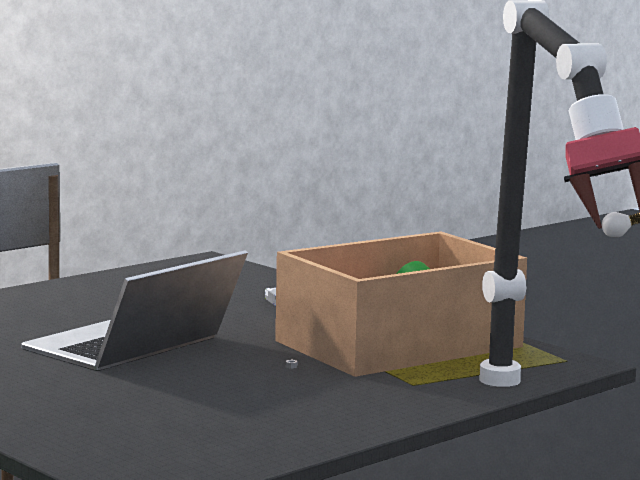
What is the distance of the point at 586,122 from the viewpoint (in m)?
2.478

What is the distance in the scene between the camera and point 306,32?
6610 mm

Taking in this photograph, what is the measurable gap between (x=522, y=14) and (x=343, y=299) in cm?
58.8

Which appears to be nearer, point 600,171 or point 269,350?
point 600,171

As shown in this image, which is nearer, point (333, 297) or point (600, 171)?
point (600, 171)

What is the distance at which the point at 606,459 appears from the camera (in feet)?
15.377

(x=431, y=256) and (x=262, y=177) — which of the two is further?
(x=262, y=177)

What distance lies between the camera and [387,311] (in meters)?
2.930

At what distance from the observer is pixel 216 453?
252.6 centimetres

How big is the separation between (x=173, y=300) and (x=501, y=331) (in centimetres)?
58.0

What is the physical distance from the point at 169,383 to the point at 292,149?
12.649 ft

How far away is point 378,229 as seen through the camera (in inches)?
278.45

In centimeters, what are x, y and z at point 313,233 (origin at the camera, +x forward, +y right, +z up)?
(682.4, -2.6, 2.6)

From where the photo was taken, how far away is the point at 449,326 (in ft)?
9.892

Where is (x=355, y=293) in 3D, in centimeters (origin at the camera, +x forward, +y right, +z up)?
(288.9, 6.1, -9.2)

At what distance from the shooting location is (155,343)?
9.868ft

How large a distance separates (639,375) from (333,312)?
2.746 metres

